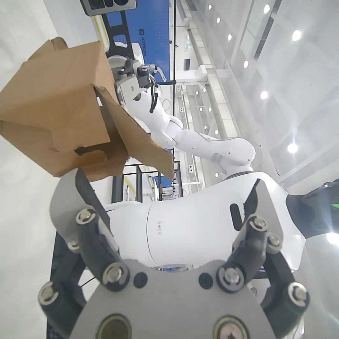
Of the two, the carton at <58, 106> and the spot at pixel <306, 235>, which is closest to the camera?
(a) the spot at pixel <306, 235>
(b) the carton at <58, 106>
b
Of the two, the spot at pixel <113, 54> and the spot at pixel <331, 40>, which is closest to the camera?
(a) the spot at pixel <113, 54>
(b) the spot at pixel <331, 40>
a
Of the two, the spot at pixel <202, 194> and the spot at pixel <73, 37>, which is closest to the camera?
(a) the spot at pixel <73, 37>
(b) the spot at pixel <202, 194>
b
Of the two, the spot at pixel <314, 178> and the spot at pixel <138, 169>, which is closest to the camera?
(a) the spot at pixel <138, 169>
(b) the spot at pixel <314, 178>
a
